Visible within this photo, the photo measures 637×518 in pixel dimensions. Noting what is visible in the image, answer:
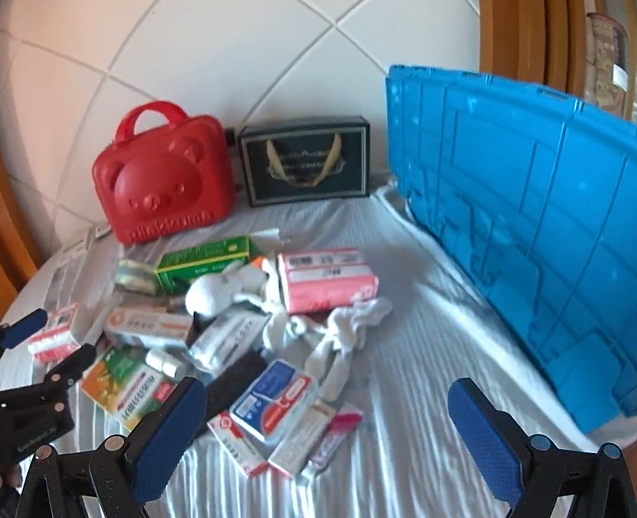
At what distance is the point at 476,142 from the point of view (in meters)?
0.264

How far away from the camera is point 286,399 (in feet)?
0.847

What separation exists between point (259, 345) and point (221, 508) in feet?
0.677

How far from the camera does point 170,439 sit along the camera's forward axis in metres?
0.070

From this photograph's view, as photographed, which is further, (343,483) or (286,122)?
(286,122)

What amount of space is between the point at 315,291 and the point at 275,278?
0.209 feet

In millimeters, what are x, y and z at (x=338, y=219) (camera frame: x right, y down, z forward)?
(40, -79, 585)

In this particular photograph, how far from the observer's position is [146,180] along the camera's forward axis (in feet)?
1.589

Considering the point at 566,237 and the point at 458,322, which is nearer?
the point at 566,237

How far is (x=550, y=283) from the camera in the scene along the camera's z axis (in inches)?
7.83

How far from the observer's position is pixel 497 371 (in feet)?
0.939

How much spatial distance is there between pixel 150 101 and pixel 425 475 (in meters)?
0.895

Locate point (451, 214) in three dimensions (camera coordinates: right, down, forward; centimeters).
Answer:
(16.6, -5.9, 34.3)

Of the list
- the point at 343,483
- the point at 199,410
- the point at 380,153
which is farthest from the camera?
the point at 380,153

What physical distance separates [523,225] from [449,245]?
0.224 m

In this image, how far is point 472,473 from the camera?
7.83 inches

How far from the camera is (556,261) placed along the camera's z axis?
18.8 centimetres

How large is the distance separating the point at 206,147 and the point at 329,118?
281mm

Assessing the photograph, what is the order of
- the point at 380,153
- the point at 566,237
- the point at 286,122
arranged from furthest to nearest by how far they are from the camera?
the point at 380,153, the point at 286,122, the point at 566,237

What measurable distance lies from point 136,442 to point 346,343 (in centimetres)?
27.2

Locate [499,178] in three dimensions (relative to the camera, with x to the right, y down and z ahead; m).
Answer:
(0.175, -0.084, 0.243)

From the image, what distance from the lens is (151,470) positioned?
0.183 ft

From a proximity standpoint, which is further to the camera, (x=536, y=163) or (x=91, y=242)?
(x=91, y=242)
